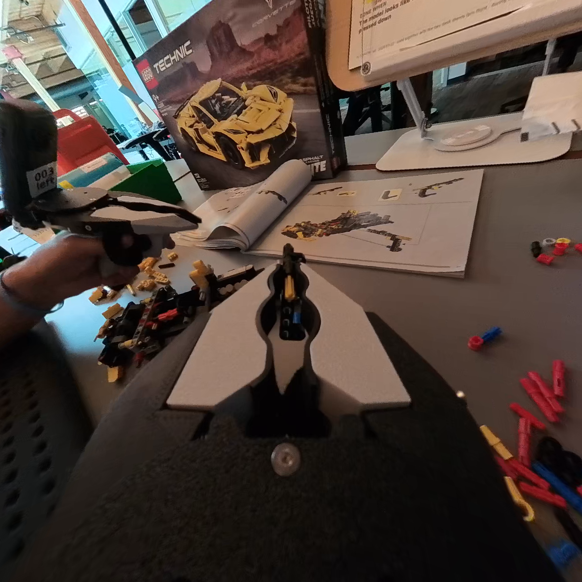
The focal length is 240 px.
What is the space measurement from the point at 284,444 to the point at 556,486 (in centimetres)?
14.9

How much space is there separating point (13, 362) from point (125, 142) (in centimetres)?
164.2

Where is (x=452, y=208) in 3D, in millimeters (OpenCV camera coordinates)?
(182, -92, 274)

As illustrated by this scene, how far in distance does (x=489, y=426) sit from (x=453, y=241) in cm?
16.8

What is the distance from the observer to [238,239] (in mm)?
354

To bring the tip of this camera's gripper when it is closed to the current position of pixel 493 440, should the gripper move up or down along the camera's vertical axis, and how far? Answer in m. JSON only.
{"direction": "down", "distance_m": 0.095}

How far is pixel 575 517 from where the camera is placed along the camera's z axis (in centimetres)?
10.7

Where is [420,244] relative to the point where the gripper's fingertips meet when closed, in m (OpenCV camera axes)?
(0.135, -0.033, 0.101)

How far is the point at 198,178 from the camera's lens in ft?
2.020

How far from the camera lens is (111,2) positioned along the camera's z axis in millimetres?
4135

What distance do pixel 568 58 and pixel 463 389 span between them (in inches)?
88.89

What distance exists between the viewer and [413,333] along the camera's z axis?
191 mm

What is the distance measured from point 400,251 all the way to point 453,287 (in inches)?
2.53

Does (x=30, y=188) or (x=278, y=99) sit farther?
(x=278, y=99)

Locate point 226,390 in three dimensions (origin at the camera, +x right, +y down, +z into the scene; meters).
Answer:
(-0.018, 0.027, 0.067)

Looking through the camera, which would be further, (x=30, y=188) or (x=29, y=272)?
(x=29, y=272)

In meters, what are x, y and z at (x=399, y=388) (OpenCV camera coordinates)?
(0.030, 0.027, 0.068)

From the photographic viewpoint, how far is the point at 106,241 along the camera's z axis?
0.266 m

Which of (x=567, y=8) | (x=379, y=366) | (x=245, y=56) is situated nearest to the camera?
(x=379, y=366)

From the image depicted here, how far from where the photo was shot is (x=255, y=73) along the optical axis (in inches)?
14.85

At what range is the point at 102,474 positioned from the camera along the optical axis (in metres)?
0.051

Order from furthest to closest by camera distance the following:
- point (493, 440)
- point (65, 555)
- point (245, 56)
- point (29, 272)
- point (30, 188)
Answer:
point (245, 56) > point (29, 272) > point (30, 188) > point (493, 440) > point (65, 555)

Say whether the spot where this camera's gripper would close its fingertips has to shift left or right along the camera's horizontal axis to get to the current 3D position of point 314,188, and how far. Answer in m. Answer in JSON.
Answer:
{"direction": "right", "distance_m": 0.042}

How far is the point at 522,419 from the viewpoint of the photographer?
0.132 m

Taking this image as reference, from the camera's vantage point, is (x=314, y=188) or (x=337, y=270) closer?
(x=337, y=270)

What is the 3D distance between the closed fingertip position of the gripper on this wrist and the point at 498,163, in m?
0.333

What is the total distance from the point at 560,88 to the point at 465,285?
13.2 cm
